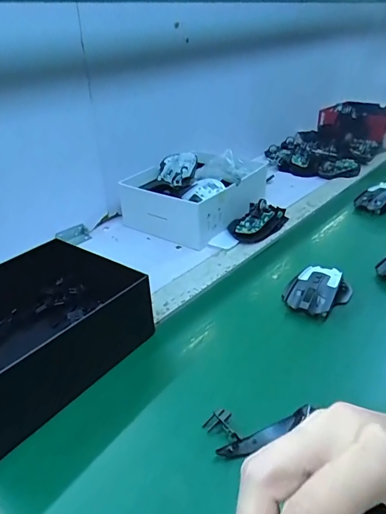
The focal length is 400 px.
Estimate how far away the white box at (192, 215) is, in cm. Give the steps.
Edges: (119, 201), (264, 194)
True size ≈ 29.2 cm
Apparent size = √((264 − 119)² + (201 − 194)²) = 145 px
Distance from the camera = focal length × true size / apparent size = 400 × 29.2 / 145 = 80.6 cm
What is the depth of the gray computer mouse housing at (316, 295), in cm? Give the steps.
Edges: (282, 293), (352, 293)
True size ≈ 9.6 cm
Apparent size = 352 − 282 = 70 px
Distance from the camera = focal length × true size / apparent size = 400 × 9.6 / 70 = 54.9 cm
